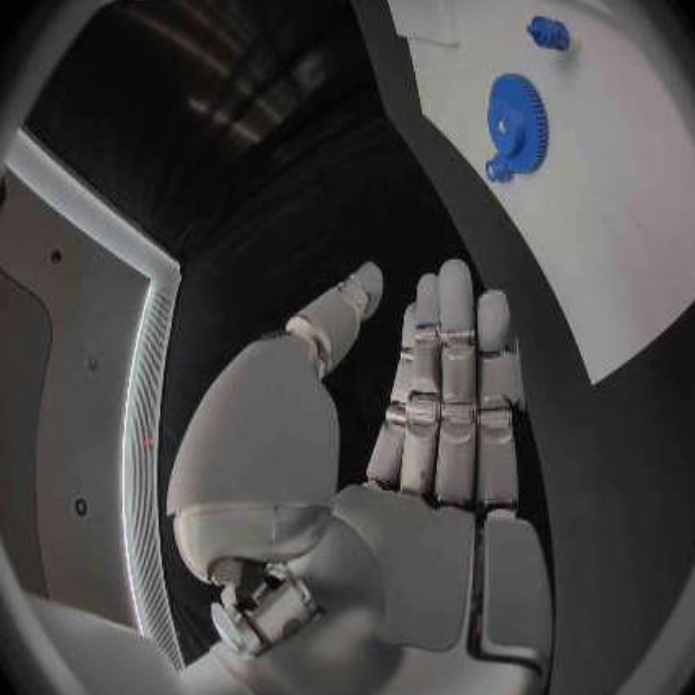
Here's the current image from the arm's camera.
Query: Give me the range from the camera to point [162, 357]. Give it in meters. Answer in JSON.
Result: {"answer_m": 1.183}
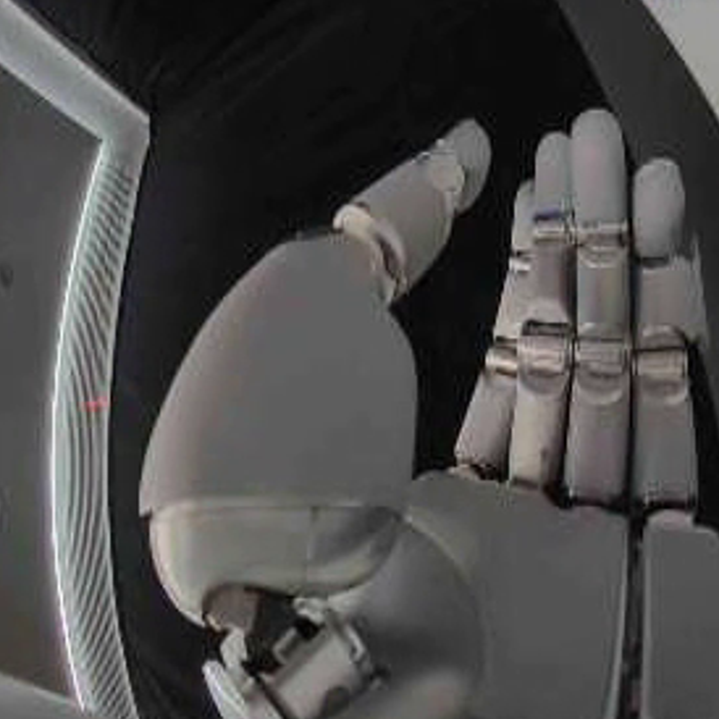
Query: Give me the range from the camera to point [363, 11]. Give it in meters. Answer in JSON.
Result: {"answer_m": 0.838}
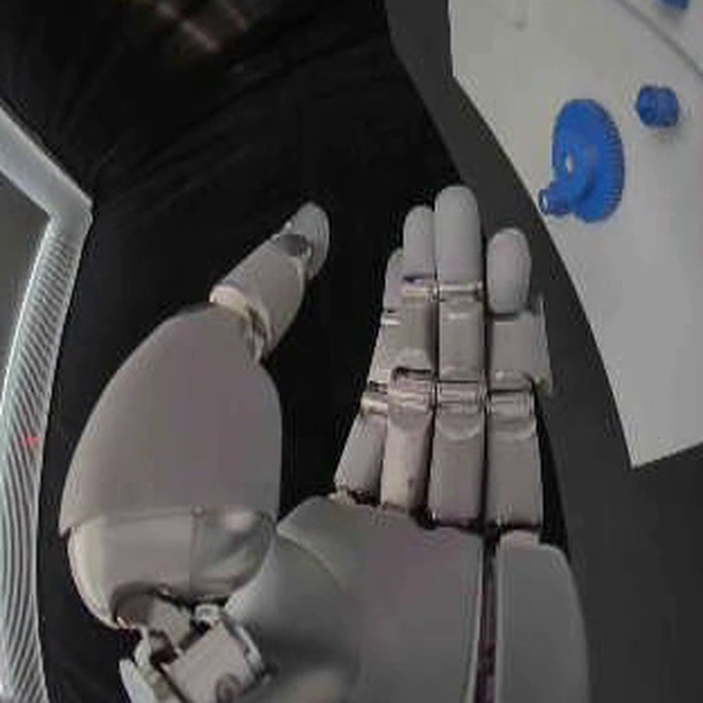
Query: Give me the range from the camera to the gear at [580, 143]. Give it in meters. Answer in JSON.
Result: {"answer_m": 0.134}
